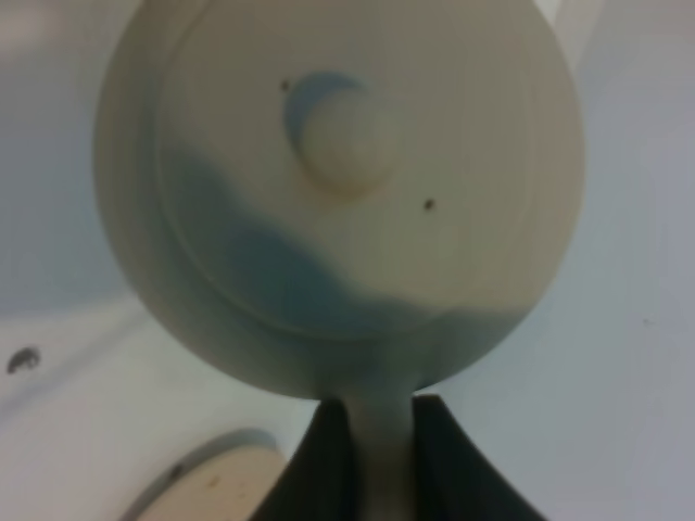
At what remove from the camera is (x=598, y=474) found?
41.1cm

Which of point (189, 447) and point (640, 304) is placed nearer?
point (189, 447)

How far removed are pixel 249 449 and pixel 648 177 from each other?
254mm

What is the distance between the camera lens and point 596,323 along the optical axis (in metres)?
0.395

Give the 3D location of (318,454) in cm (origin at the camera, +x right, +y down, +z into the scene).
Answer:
(-0.4, 2.7, 9.5)

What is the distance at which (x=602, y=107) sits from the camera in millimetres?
368

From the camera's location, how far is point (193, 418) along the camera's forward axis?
0.285m

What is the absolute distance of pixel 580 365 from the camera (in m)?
0.406

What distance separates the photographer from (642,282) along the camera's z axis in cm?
37.4

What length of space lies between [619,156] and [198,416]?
261 millimetres

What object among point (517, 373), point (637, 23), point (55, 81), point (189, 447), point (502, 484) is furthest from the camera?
point (517, 373)

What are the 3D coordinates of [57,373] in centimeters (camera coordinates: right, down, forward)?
(-9.4, 3.6, 21.5)

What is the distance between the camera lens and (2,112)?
16.2 cm

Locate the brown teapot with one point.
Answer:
(338, 185)

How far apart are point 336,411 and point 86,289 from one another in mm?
128

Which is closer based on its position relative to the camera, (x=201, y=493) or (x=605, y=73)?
(x=201, y=493)

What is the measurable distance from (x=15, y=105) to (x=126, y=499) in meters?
0.177

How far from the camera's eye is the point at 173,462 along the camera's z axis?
28.7 cm
